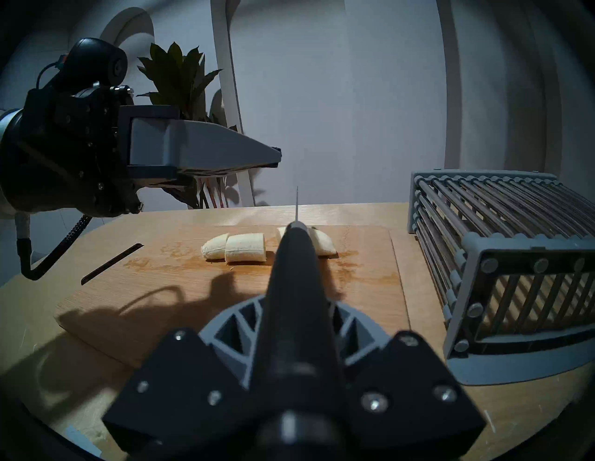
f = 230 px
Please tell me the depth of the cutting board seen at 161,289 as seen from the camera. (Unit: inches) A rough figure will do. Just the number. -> 9
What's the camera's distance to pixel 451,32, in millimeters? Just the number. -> 1021
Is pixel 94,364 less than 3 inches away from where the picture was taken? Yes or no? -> no
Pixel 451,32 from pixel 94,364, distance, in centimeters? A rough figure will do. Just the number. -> 191
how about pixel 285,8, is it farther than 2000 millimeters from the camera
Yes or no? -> no
